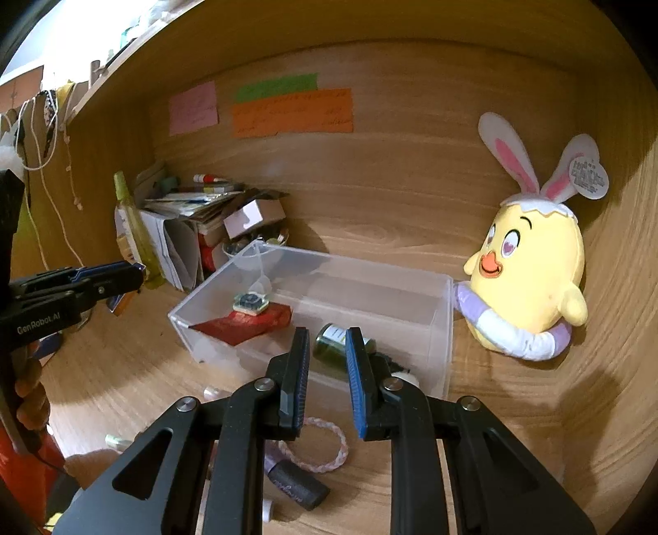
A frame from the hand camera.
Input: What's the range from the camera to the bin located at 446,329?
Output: 19.6 cm.
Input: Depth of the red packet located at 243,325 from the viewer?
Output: 24.0 cm.
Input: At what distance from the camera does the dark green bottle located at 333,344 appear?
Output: 23.2 cm.
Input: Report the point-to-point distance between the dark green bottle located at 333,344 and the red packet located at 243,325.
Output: 9.1 cm.
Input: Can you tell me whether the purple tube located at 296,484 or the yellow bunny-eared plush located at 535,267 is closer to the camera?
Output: The purple tube.
